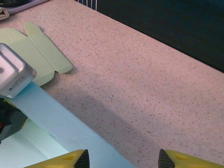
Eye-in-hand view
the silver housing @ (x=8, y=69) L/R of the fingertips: left
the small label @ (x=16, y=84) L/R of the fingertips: left
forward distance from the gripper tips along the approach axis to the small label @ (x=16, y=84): 8.3cm
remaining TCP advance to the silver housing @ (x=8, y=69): 7.7cm
